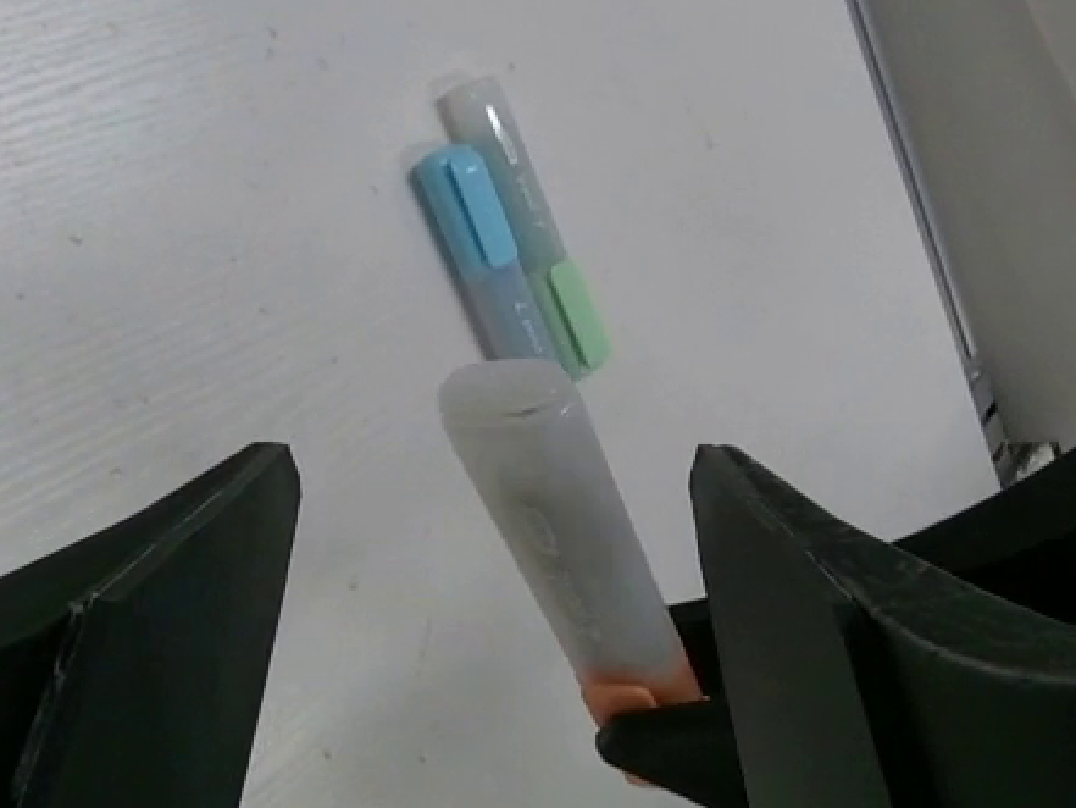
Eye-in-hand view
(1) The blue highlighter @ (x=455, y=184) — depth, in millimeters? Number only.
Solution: 328
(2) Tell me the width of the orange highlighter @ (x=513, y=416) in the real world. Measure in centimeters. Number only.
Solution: 2.2
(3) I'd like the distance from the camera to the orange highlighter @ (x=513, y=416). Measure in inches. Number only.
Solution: 6.1
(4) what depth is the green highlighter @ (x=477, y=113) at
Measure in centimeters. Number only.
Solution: 34.3
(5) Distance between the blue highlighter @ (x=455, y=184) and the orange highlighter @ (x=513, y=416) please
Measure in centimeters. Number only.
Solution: 18.8
